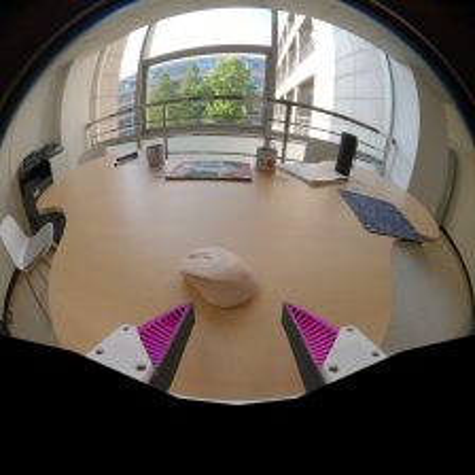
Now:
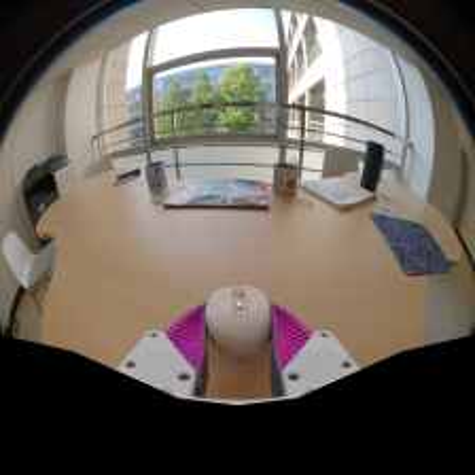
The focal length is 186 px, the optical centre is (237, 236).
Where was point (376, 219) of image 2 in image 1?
[344, 193]
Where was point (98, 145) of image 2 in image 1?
[90, 133]
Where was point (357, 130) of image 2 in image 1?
[342, 125]
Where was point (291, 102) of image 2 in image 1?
[279, 97]
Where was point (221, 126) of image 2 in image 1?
[208, 117]
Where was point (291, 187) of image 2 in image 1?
[271, 166]
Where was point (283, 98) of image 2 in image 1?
[270, 93]
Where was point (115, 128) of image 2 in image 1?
[107, 117]
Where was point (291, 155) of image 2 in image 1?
[275, 146]
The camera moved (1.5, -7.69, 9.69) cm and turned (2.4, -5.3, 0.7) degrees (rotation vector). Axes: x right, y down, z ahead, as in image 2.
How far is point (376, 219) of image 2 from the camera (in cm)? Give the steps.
Match in image 1: (344, 193)
Lens distortion: too large to triangulate
Depth ≈ 41.3 cm
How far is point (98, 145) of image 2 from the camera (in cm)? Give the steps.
Match in image 1: (90, 133)
Lens distortion: too large to triangulate
Depth ≈ 184.2 cm
